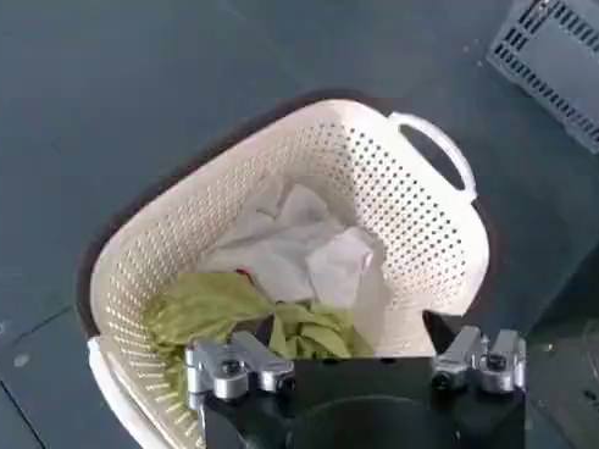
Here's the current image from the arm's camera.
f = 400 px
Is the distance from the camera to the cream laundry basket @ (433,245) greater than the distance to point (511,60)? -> no
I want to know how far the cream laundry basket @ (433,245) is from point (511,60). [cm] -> roughly 60.0 centimetres
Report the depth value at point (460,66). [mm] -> roughly 889 millimetres
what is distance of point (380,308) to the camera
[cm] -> roughly 59.3 centimetres
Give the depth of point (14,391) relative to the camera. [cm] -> roughly 51.2 centimetres
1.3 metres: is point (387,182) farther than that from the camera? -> no
